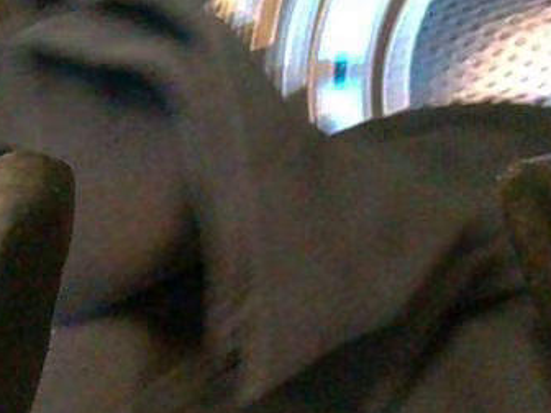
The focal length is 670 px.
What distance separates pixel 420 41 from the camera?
0.561 metres

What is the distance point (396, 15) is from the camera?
0.559 meters

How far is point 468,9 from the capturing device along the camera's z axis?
0.551m

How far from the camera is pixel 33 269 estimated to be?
0.073m

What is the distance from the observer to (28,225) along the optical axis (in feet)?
0.234

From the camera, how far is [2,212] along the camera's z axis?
0.223ft

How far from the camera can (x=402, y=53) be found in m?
0.566

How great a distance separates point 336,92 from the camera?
574 mm
